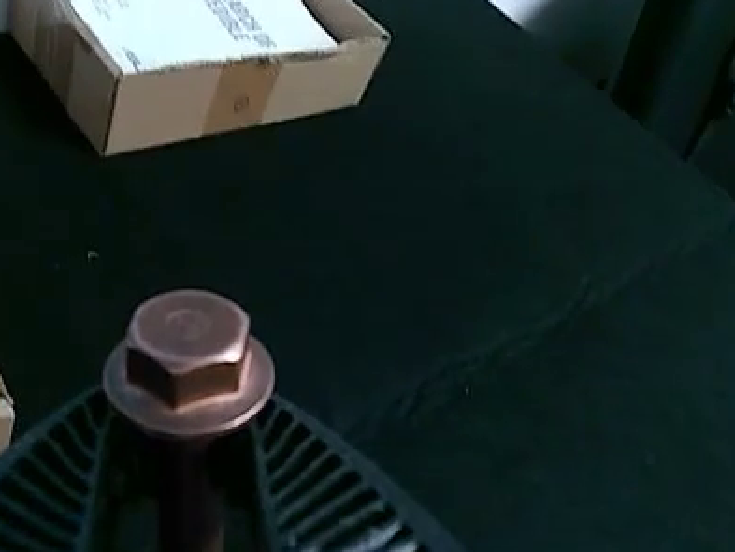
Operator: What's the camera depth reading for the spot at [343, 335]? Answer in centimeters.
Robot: 42.5 cm
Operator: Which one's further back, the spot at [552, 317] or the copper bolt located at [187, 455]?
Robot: The spot at [552, 317]
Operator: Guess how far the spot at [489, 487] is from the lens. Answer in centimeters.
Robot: 39.2 cm
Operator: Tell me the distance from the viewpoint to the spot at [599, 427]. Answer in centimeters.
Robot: 44.0 cm
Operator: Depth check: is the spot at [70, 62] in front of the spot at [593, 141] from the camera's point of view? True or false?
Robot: True
